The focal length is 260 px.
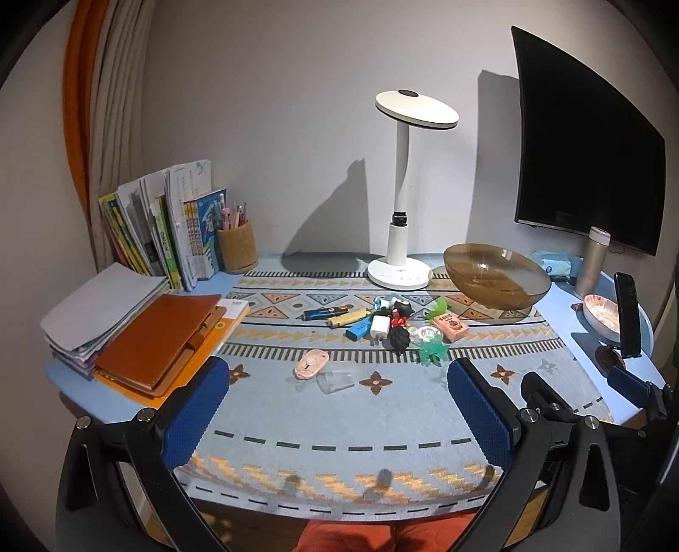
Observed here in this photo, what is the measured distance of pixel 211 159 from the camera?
0.612 m

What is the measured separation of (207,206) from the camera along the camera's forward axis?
0.565 metres

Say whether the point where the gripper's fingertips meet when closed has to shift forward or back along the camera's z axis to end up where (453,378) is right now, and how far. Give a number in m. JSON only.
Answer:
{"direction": "back", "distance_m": 0.027}

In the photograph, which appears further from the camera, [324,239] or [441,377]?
[324,239]

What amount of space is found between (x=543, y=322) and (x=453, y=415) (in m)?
0.336

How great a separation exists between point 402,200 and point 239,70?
563mm

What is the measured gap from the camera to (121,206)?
17.52 inches

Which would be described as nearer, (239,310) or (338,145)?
(239,310)

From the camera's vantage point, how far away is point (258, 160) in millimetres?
611

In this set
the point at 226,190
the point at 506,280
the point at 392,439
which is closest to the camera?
the point at 392,439

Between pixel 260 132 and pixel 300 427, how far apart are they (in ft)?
2.148

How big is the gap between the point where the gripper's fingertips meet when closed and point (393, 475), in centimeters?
19.6

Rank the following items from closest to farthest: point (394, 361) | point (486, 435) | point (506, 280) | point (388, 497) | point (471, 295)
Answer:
1. point (486, 435)
2. point (388, 497)
3. point (394, 361)
4. point (471, 295)
5. point (506, 280)

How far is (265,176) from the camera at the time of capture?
630 millimetres

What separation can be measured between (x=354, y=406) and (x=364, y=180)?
0.524 meters

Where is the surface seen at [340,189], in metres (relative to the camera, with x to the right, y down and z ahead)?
(0.009, -0.238, 0.635)

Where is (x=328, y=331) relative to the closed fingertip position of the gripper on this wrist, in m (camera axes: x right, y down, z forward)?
(-0.013, 0.048, 0.308)

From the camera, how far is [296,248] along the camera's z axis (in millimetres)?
721

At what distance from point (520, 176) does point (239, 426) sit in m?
0.744

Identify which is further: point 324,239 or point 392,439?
point 324,239

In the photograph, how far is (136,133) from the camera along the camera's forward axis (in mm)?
547

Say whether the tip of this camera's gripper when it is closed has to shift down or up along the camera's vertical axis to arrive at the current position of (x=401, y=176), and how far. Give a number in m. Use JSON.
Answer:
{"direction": "up", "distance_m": 0.275}

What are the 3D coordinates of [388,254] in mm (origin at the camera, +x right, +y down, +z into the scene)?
(128, -71, 634)

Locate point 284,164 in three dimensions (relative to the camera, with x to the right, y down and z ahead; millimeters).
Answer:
(-132, -304, 614)

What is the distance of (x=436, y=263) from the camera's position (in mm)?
679

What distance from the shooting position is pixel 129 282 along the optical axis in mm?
468

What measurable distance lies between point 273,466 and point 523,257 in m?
0.692
